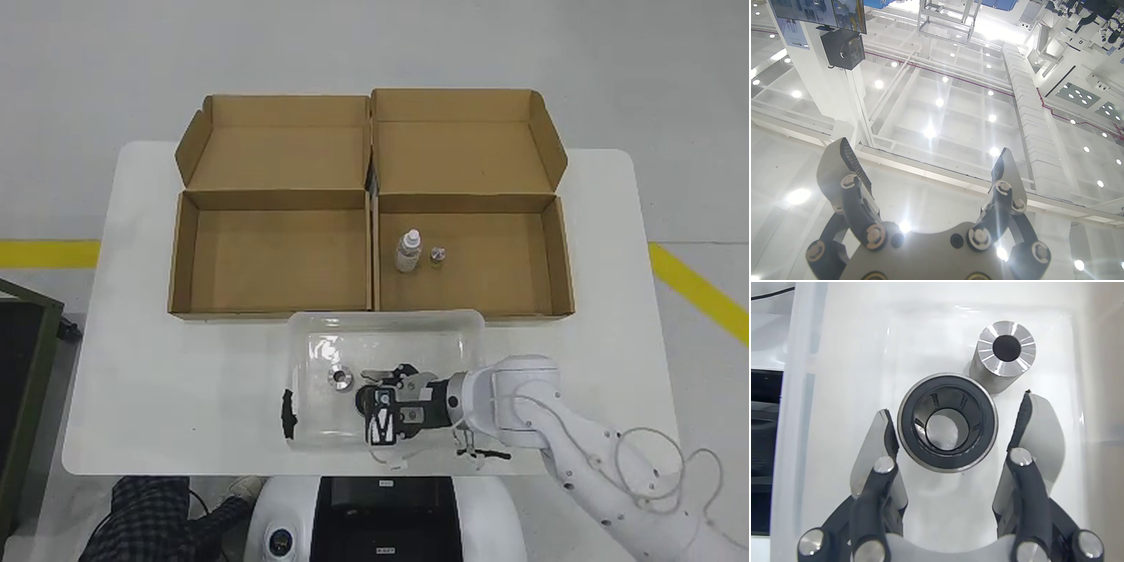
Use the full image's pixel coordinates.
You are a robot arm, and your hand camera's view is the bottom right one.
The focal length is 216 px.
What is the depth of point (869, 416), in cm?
16.9
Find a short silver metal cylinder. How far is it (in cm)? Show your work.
Location: (1007, 357)
Opposite edges: (979, 337), (1023, 372)
Size in the image = √((1023 − 979)² + (372 − 337)²) = 56 px
Physical size ≈ 3.6 cm
Distance from the camera = focal length × physical size / size in the image = 216 × 3.6 / 56 = 13.9 cm
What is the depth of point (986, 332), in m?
0.14
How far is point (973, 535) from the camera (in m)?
0.17
